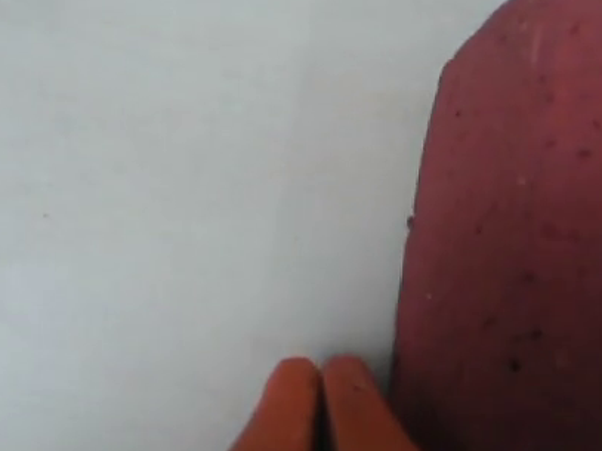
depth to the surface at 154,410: 13.2 centimetres
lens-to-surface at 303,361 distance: 11.5 centimetres
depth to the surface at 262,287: 13.8 centimetres
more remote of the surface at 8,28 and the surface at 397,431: the surface at 8,28
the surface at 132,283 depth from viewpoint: 13.4 centimetres
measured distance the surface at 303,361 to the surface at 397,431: 2.6 centimetres
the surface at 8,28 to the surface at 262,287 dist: 6.7 centimetres
